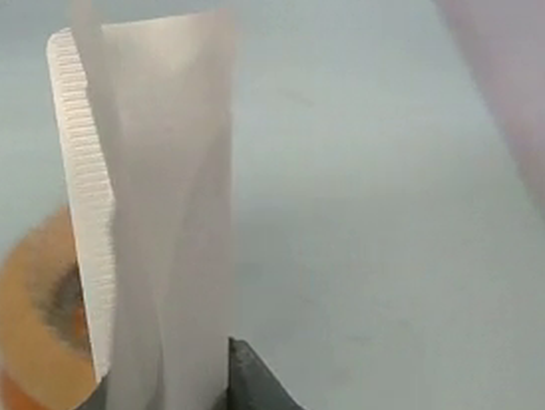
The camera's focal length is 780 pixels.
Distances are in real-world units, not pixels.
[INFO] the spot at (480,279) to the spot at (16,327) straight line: 17.5in
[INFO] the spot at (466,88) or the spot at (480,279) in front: the spot at (480,279)
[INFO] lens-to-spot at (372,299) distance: 25.7in
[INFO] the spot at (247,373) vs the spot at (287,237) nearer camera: the spot at (247,373)
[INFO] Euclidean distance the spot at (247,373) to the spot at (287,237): 20.9in
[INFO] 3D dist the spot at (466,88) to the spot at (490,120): 1.6in
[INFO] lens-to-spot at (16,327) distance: 15.4in
